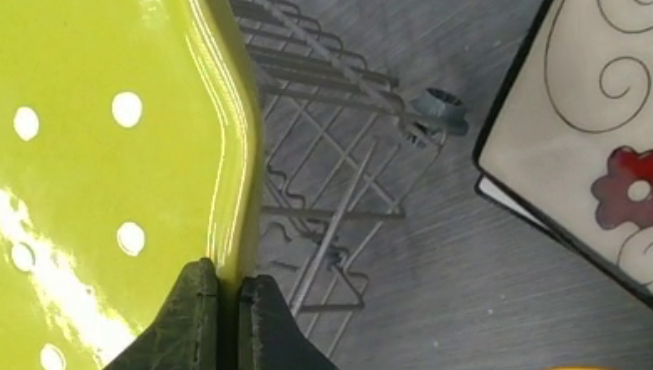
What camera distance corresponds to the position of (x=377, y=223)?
1.589 ft

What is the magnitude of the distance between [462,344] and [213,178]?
0.310 meters

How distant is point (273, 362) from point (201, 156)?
0.213 ft

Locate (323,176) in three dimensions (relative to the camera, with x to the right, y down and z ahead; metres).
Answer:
(-0.004, -0.006, 0.535)

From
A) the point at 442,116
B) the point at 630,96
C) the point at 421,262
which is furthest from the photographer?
the point at 421,262

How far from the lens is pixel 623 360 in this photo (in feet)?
1.152

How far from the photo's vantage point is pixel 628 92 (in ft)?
1.093

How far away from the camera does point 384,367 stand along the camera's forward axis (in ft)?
1.546

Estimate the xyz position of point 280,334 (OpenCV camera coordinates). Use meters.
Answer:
(-0.007, 0.021, 0.100)

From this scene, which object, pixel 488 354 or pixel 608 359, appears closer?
pixel 608 359

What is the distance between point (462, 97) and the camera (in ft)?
1.437

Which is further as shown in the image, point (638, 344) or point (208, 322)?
point (638, 344)

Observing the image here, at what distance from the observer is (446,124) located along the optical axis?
40.4cm

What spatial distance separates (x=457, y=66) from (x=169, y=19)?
322 mm

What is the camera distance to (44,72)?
0.159 meters

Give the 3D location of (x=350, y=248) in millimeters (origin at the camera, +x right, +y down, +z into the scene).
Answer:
(15, 44, 505)

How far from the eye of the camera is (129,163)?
155mm

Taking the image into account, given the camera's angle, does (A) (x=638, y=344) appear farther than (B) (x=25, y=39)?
Yes

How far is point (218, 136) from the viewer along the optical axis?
0.141m

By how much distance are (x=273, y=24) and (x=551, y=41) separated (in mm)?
168

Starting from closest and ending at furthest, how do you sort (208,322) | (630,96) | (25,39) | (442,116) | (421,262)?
(208,322)
(25,39)
(630,96)
(442,116)
(421,262)

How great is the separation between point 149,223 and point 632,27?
0.848 ft

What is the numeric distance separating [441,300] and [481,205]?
63mm
